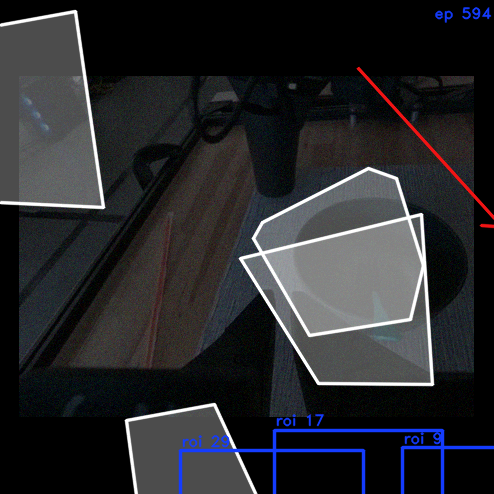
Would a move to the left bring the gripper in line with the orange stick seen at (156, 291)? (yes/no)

Yes

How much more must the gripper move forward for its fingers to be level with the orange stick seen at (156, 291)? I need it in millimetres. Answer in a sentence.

I'd say 283 mm.

